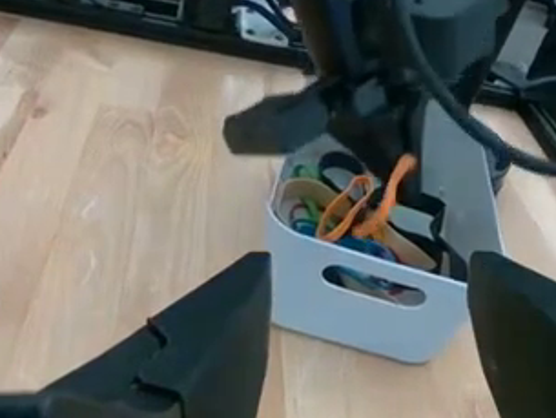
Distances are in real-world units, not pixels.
### How distant is the spot at (x=520, y=272) from the spot at (x=30, y=218)? Answer in a sentence.
The actual distance between the spot at (x=30, y=218) and the spot at (x=520, y=272) is close to 0.345m.

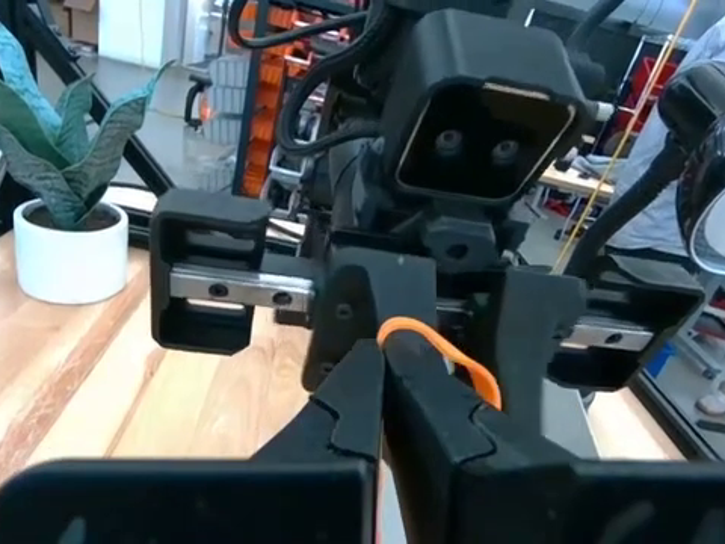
### How distant is the spot at (x=191, y=37) from the spot at (x=431, y=324)? Answer in a sentence.
The actual distance between the spot at (x=431, y=324) and the spot at (x=191, y=37) is close to 5.369m.

